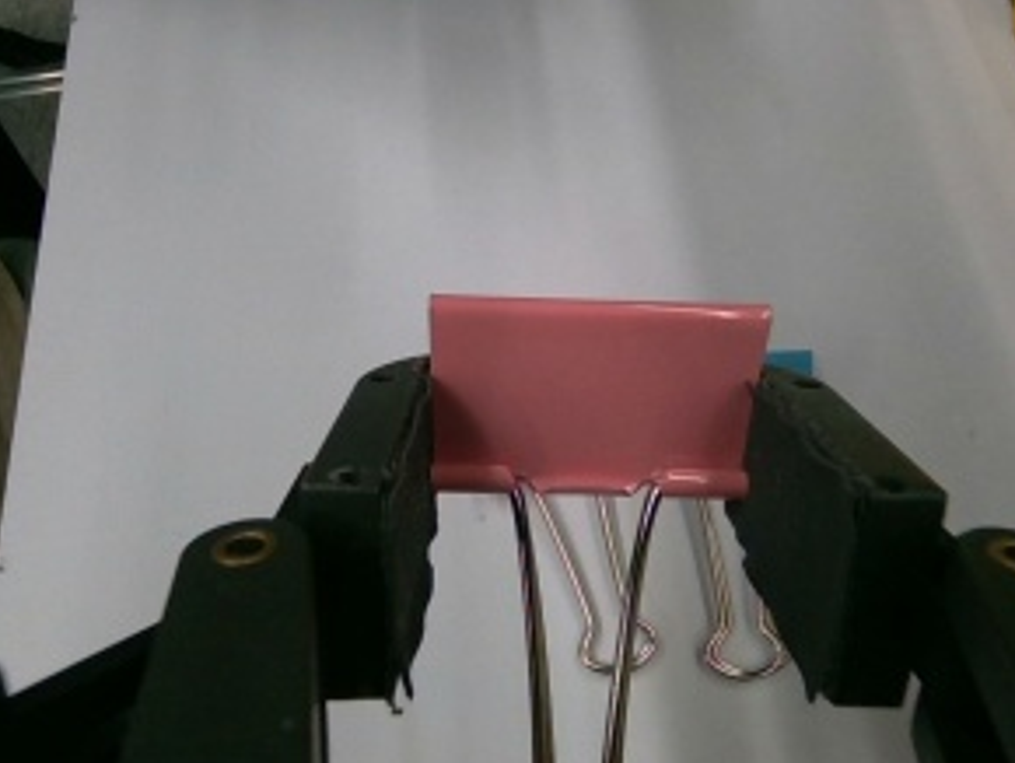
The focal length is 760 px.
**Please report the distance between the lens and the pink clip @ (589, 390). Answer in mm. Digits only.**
84

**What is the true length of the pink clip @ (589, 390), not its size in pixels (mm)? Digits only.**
35

